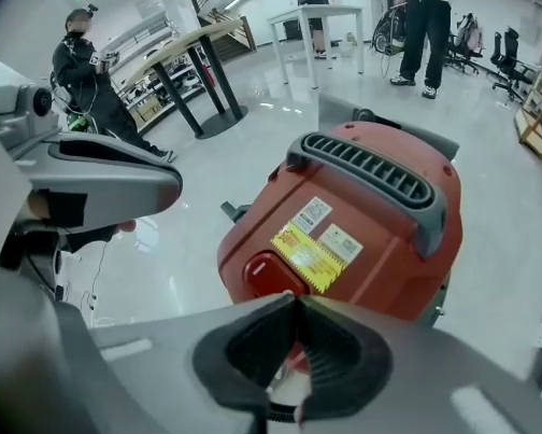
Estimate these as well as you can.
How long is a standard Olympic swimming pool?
50 metres

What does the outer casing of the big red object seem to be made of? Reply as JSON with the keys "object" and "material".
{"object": "red casing", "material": "plastic"}

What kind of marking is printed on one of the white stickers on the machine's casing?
One of the white stickers has a square code printed on it, like a QR code.

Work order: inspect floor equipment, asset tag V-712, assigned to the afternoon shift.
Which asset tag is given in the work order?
V-712

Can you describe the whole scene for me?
A gripper is held over a red and grey machine on a shiny, pale floor in a bright indoor room. Around it are tables, shelves and office chairs, and there are people in dark clothes in the background.

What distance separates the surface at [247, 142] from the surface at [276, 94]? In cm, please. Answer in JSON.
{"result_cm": 88.3}

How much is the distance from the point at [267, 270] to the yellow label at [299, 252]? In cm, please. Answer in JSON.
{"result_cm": 2.9}

